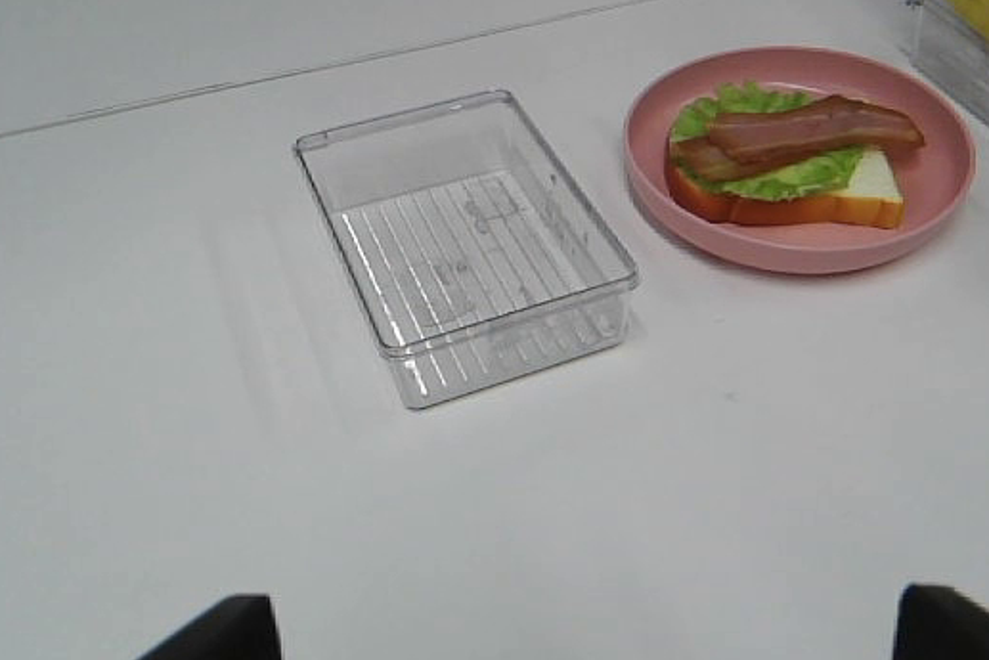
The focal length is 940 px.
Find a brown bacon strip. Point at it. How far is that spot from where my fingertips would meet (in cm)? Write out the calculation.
Where the fingertips would meet: pixel (583, 656), depth ≈ 12.1 cm
Brown bacon strip: pixel (781, 138), depth ≈ 56.4 cm
Forward = object depth − fingertip depth = 56.4 − 12.1 = 44.3 cm
Right of the fingertips ≈ 11.8 cm
Down from the fingertips ≈ -19.2 cm
Straight-line distance = √(forward² + right² + down²) = √(44.3² + 11.8² + (-19.2)²) = 49.7 cm
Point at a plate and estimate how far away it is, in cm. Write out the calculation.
Location: (934, 176)
Edge pixels: (626, 159), (974, 159)
Apparent span = 974 − 626 = 348 px
True span ≈ 20.4 cm
Distance = focal length × true span / apparent span = 940 × 20.4 / 348 = 55.1 cm
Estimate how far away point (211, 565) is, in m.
0.41
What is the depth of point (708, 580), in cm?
40.8
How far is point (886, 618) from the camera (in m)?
0.40
